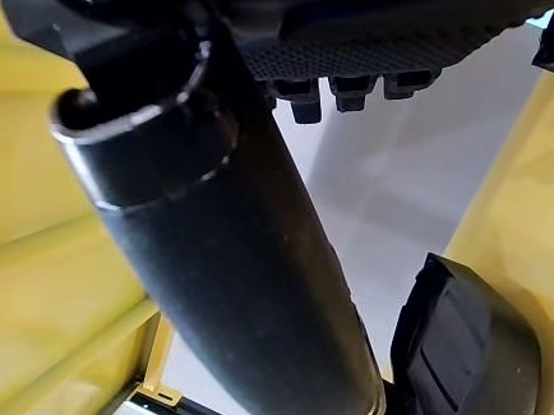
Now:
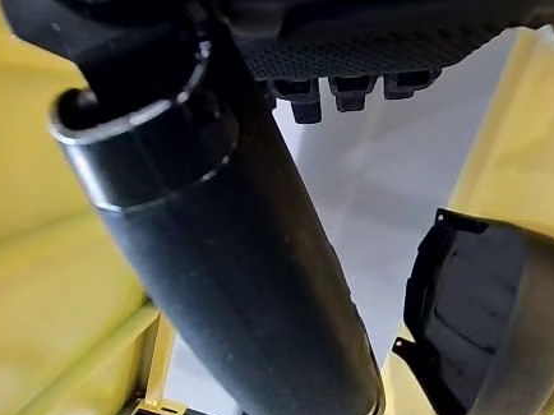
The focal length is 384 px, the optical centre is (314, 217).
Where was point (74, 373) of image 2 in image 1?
[75, 358]
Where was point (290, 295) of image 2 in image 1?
on the gripper
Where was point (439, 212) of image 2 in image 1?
[430, 256]
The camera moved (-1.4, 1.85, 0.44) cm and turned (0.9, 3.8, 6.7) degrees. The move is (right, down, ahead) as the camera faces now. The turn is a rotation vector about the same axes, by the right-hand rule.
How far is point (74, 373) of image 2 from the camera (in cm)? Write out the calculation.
Same point in image 1: (75, 358)
Lens distortion: small
Without the rotation = (75, 358) rotated by (-0.9, -3.8, -6.7) degrees = (56, 401)
Parallax in y = 401 - 373 = 28 px
Pixels from centre = 401 - 217 = 184 px
Depth = (focal length × move down - pixels from centre × move ahead) / parallax = (384 × 1.85 - 184 × 0.44) / 28 = (710.4 - 80.96) / 28 = 629.44 / 28 = 22.5 cm
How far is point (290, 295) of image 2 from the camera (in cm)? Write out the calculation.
Same point in image 1: it moves with the camera, so can't triangulate
Estimated depth ≈ 6.5 cm
